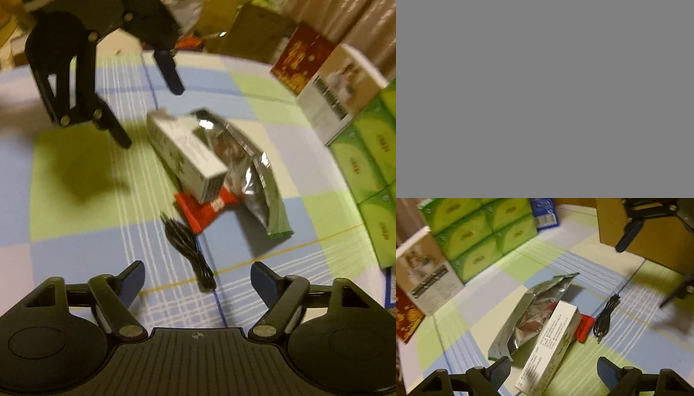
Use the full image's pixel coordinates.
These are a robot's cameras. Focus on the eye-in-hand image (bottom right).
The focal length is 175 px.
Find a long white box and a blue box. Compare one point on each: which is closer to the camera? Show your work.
Long white box: pixel (550, 346), depth ≈ 20.5 cm
Blue box: pixel (541, 199), depth ≈ 42.8 cm
Comparison: 20.5 < 42.8
Closer: long white box
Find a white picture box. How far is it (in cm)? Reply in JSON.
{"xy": [421, 274], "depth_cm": 30.6}
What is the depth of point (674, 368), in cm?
19.4
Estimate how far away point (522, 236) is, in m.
0.458
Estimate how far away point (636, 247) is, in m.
0.337
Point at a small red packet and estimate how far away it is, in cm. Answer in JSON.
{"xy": [585, 327], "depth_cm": 25.5}
